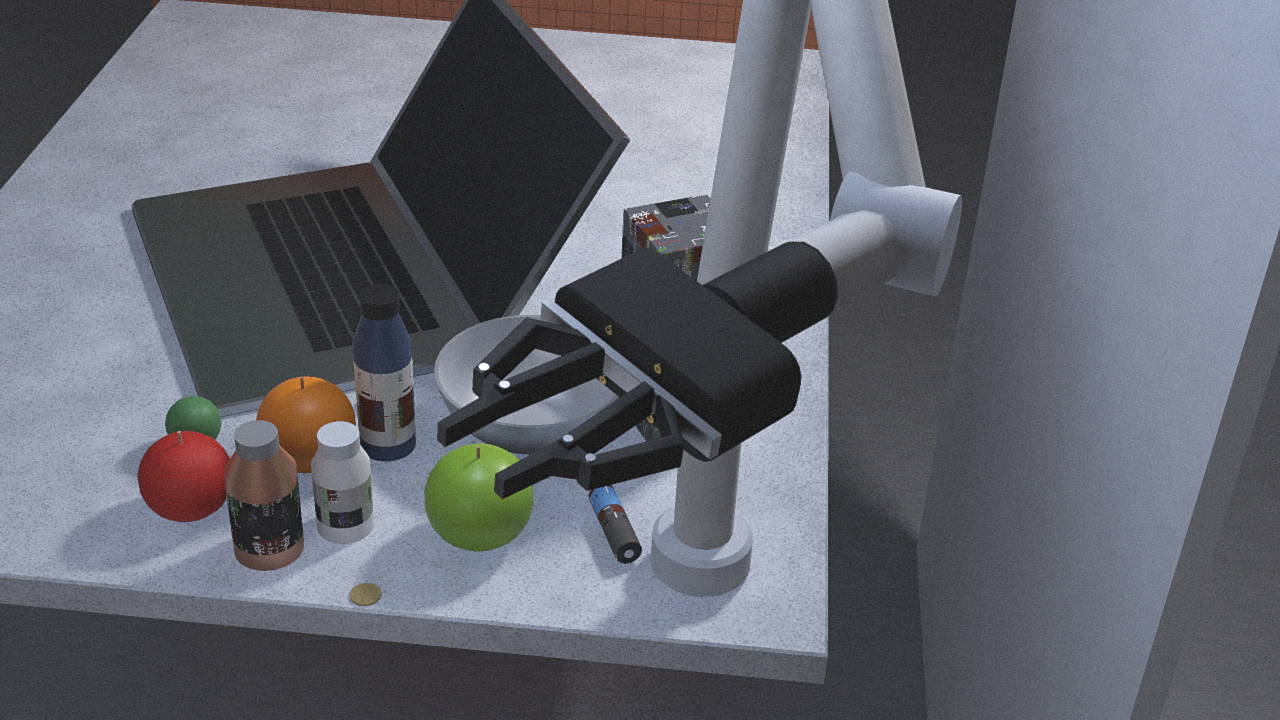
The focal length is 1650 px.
distance the battery at (x=615, y=524) to the laptop at (x=389, y=218) (m):
0.50
the laptop at (x=389, y=218) z distance from camera (m):
1.59
depth at the bottle at (x=263, y=499) (m):
1.16
closest between the ball at (x=193, y=417) and the spot at pixel (x=847, y=13):
spot at pixel (x=847, y=13)
the battery at (x=615, y=524) depth value (m):
1.22
the spot at pixel (x=1192, y=25) distance from lens (m):
1.14
nearer item, the spot at pixel (x=421, y=186) vs the spot at pixel (x=614, y=514):
spot at pixel (x=614, y=514)
the spot at pixel (x=512, y=153) vs the spot at pixel (x=410, y=617) closest:
spot at pixel (x=410, y=617)
